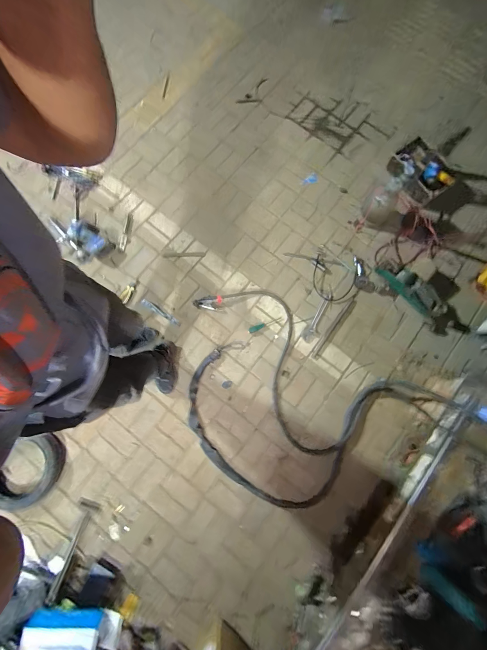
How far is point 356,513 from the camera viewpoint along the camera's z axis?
1.149 m

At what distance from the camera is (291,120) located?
1.520 meters

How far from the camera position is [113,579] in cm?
102.4

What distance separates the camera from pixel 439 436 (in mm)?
1008

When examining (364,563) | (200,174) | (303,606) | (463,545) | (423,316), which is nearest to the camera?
(463,545)

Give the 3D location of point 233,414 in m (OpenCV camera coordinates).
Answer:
(-0.051, 0.444, 1.218)

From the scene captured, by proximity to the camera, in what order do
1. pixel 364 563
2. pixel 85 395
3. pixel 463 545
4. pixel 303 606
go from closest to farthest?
1. pixel 85 395
2. pixel 463 545
3. pixel 364 563
4. pixel 303 606

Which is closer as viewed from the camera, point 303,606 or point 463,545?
point 463,545

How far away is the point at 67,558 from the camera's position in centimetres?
105.7

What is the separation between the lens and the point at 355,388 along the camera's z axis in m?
1.240

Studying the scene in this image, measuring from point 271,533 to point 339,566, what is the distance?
0.346 meters

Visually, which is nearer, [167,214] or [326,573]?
[326,573]

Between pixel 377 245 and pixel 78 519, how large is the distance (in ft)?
6.586

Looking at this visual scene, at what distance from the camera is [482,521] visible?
826mm

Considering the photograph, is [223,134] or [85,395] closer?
[85,395]

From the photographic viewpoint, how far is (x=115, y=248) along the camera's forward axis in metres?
1.336

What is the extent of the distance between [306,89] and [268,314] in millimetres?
1566

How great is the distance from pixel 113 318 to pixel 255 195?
119.5cm

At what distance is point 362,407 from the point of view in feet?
4.011

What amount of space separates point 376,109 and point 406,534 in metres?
2.211

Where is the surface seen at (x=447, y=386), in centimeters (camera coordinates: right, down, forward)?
(96.8, 29.2, 116.2)

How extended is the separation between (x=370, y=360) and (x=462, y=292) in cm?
67.0

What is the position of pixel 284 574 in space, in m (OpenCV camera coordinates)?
(0.183, 1.105, 1.087)
